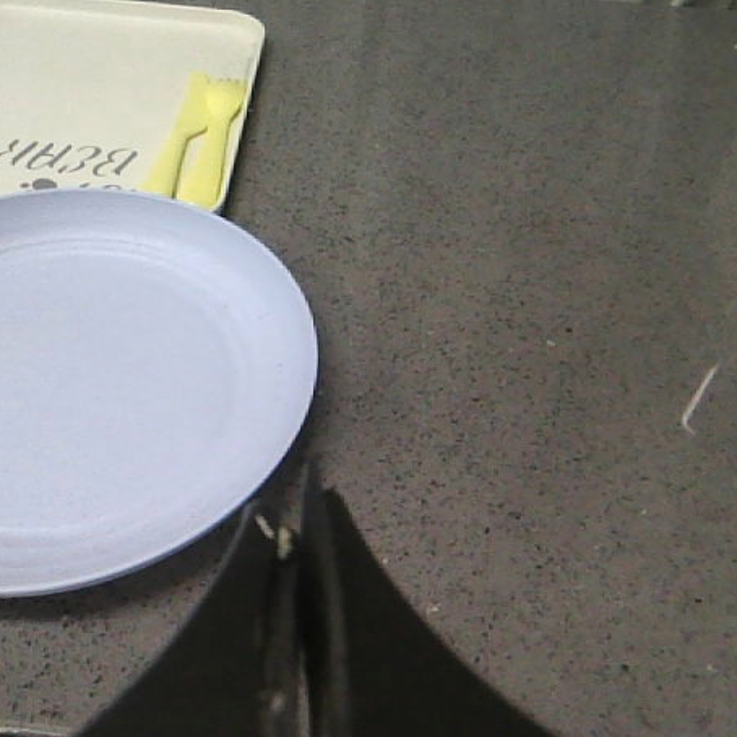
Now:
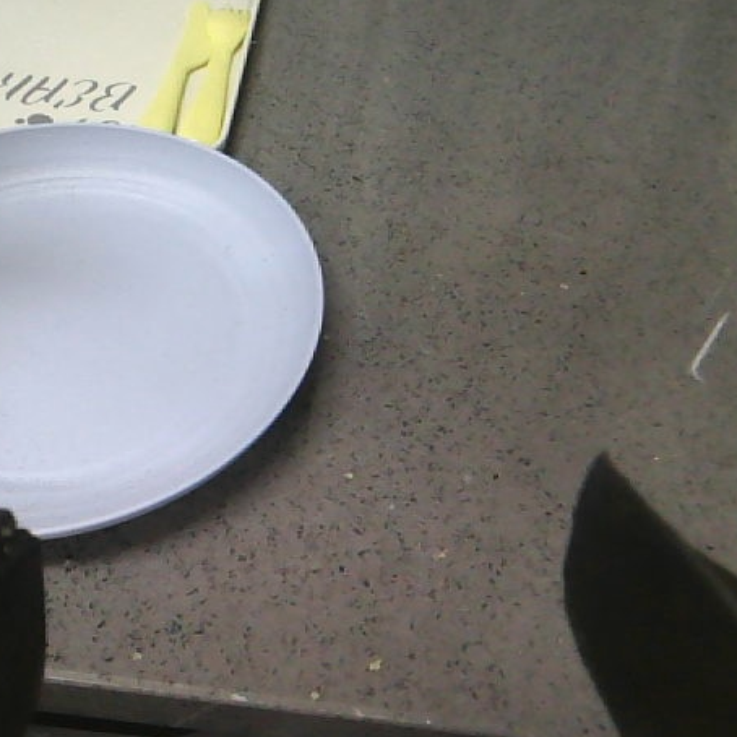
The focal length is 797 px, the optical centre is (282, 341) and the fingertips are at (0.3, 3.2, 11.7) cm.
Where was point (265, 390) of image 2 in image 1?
[261, 446]
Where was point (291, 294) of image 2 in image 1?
[286, 352]
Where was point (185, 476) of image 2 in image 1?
[183, 530]
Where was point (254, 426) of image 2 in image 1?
[250, 481]
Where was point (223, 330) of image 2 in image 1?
[220, 387]
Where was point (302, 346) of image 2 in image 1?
[297, 403]
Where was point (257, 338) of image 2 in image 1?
[253, 394]
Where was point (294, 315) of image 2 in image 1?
[289, 372]
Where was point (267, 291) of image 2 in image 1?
[262, 349]
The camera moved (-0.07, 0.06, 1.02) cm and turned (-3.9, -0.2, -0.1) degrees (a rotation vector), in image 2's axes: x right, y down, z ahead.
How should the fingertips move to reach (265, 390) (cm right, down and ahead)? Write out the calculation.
In image 1: (261, 446)
Lens distortion: small
With the camera's turn undone = (261, 446) rotated by (3.9, 0.2, 0.1) degrees = (264, 391)
Shift in x = 264 - 265 = -1 px, too small to triangulate
Estimated depth ~ 31.6 cm
Right of the camera = (x - centre x) * depth / focal length = (265 - 282) * 31.6 / 797 = -0.7 cm
Down from the camera = (y - centre y) * depth / focal length = (390 - 341) * 31.6 / 797 = 1.9 cm
Offset = (right, down, depth) - fingertips = (-0.7, 1.9, 31.6) - (0.3, 3.2, 11.7) = (-1.0, -1.3, 19.9) cm
Between the fingers? no
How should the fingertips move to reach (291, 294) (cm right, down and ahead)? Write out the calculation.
In image 1: (286, 352)
Lens distortion: small
With the camera's turn undone = (286, 352) rotated by (3.9, 0.2, 0.1) degrees = (289, 298)
Shift in y = 298 - 294 = 4 px, too small to triangulate
Estimated depth ~ 34.7 cm
Right of the camera = (x - centre x) * depth / focal length = (291 - 282) * 34.7 / 797 = 0.4 cm
Down from the camera = (y - centre y) * depth / focal length = (294 - 341) * 34.7 / 797 = -2.0 cm
Offset = (right, down, depth) - fingertips = (0.4, -2.0, 34.7) - (0.3, 3.2, 11.7) = (0.1, -5.2, 23.0) cm
Between the fingers? no
